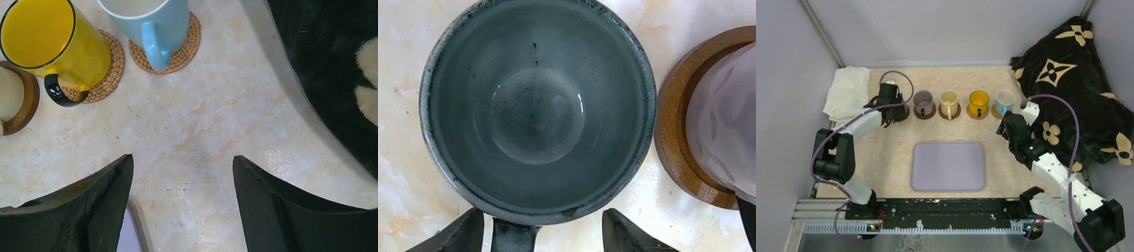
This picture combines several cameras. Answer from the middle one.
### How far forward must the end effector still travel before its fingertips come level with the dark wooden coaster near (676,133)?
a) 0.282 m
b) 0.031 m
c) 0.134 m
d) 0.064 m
d)

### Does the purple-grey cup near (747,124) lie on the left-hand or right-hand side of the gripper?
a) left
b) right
b)

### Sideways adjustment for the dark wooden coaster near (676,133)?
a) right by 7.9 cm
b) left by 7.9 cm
a)

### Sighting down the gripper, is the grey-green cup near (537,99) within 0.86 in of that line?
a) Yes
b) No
b)

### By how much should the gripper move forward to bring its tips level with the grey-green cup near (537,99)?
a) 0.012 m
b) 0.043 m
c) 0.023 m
b)

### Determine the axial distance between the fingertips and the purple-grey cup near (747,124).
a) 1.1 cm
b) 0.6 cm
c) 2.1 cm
c)

